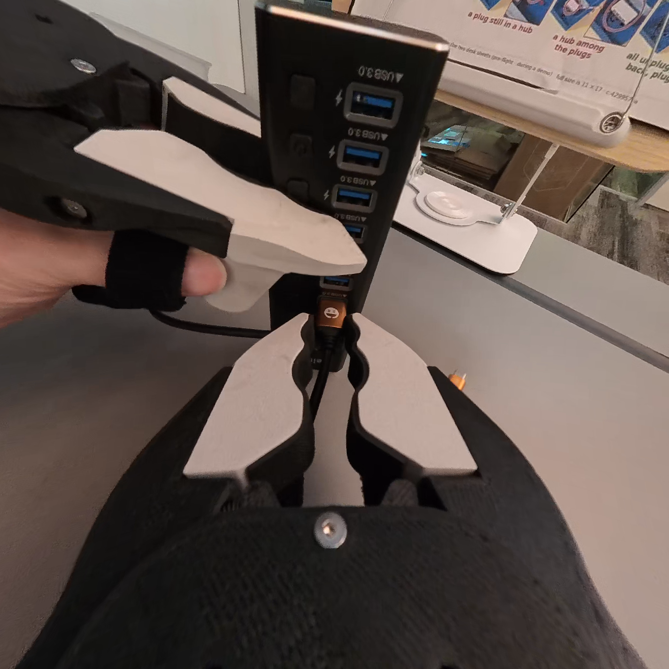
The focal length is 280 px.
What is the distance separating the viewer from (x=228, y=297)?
0.122 metres

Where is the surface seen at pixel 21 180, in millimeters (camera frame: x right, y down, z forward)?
(-70, -34, 63)

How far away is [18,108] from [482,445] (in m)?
0.141

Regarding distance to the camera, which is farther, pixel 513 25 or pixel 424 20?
pixel 424 20

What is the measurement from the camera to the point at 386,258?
294 millimetres

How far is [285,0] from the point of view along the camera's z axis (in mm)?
69

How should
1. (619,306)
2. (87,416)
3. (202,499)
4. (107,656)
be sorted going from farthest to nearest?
(619,306), (87,416), (202,499), (107,656)

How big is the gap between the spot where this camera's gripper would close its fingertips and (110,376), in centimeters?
14.5

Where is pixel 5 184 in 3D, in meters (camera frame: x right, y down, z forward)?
(-0.074, -0.034, 0.063)

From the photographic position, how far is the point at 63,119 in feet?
0.240

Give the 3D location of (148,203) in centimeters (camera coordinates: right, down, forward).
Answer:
(-4.7, -3.3, 7.1)

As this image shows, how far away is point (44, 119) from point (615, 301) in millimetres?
451

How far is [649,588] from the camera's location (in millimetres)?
148

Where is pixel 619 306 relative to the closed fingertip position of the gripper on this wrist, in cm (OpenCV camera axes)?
(31.0, -2.3, 15.9)

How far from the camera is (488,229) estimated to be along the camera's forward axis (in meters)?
0.359

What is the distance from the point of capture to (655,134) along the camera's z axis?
0.628 ft

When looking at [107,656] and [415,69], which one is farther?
[415,69]

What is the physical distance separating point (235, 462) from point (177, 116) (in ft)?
0.396

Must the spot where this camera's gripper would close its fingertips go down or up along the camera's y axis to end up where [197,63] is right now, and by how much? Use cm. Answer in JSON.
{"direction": "up", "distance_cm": 24.9}

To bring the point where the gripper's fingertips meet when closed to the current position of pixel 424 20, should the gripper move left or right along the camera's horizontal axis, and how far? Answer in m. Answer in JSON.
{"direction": "right", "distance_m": 0.074}

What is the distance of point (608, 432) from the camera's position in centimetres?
20.4

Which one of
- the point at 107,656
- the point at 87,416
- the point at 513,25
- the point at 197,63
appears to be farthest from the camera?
the point at 197,63

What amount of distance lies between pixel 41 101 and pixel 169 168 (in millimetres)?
31

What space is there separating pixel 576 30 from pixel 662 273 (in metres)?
2.631

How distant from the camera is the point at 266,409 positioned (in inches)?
3.10

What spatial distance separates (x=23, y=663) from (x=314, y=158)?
0.406 feet

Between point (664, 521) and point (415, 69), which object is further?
point (664, 521)
